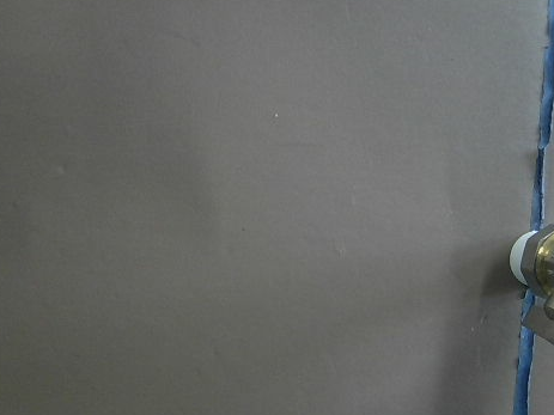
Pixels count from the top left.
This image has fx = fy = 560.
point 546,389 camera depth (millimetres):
319
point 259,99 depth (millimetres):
295
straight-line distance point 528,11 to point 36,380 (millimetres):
331
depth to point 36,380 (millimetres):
286
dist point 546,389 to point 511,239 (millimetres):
92
